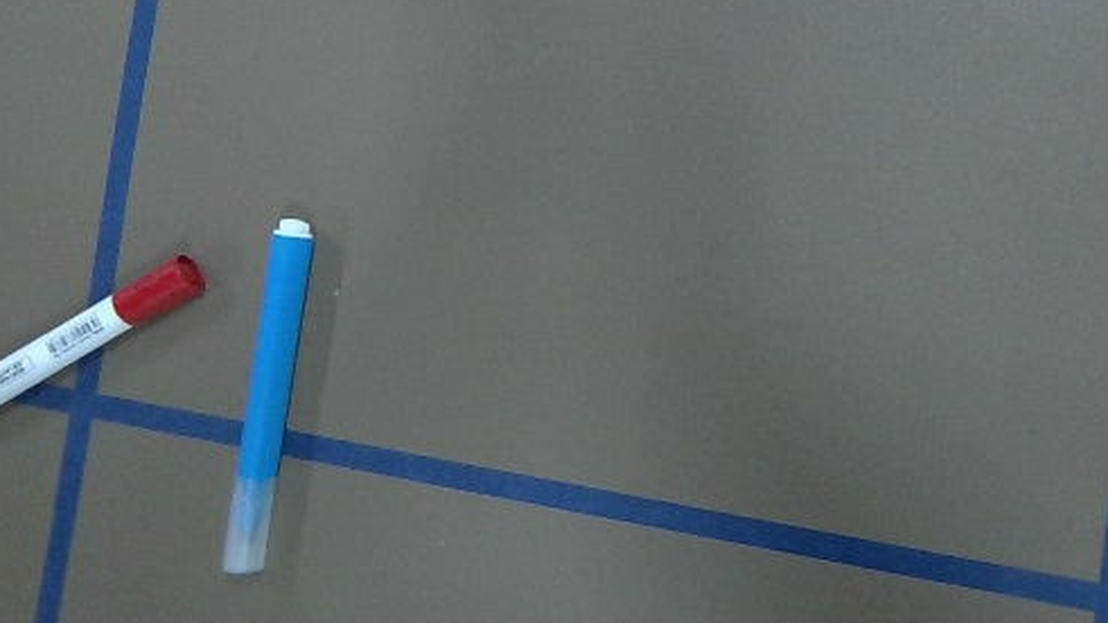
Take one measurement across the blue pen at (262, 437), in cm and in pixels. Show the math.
Actual size ~ 13.5 cm
Edge pixels: (242, 573), (296, 220)
Apparent size = sqrt((296 - 242)**2 + (573 - 220)**2) = 357 px
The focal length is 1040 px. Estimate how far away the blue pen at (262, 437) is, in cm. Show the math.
Depth = focal length * actual size / apparent size = 1040 * 13.5 / 357 = 39.3 cm
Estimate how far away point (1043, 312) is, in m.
0.370
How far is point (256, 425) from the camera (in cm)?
39.3
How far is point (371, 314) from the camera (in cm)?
40.3
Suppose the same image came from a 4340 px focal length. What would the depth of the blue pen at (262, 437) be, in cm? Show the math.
Depth = focal length * actual size / apparent size = 4340 * 13.5 / 357 = 164.1 cm
